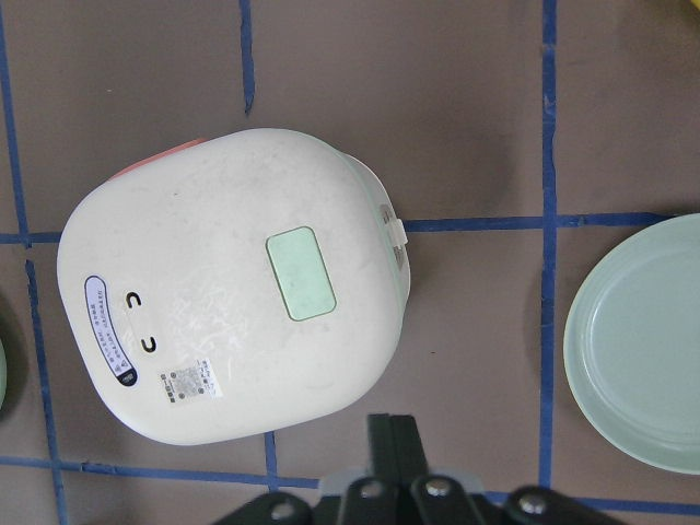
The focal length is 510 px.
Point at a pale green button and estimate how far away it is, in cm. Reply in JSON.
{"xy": [292, 251], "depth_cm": 25.2}
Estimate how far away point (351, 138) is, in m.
0.42
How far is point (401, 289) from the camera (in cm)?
29.4
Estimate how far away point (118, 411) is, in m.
0.29
